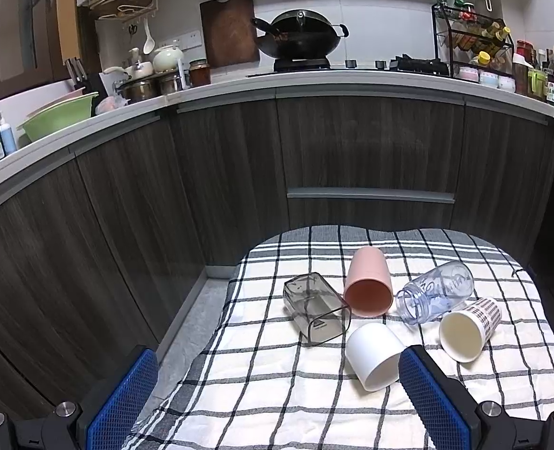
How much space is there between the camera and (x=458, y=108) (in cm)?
71.4

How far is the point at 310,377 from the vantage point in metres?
0.321

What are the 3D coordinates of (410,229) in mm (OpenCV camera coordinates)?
(468, 4, 945)

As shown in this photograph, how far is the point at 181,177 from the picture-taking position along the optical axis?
1.023 m

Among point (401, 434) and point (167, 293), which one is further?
point (167, 293)

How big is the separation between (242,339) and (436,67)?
1.063 meters

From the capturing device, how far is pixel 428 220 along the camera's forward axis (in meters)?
0.915

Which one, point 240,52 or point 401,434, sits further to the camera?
point 240,52

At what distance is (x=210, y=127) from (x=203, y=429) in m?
0.868

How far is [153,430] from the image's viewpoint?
0.244 meters

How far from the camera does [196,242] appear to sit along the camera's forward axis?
1.142 m

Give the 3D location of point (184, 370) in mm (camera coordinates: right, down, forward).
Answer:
(-309, 469, 836)

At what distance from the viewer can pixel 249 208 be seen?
104.4 centimetres

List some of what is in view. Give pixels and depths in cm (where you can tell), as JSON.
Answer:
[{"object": "clear bottle-like cup", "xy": [436, 291]}, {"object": "pink cup", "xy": [368, 280], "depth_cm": 37.5}, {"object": "checked cloth", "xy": [281, 422], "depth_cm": 27.0}, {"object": "spice rack", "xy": [471, 44]}, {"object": "wok", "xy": [300, 37], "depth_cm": 85.4}, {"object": "smoky square cup", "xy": [315, 307], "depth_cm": 35.8}]

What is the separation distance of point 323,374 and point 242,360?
0.110 m

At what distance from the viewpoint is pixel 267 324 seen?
1.338 ft

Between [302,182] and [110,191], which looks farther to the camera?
[302,182]

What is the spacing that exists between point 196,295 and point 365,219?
28.59 inches
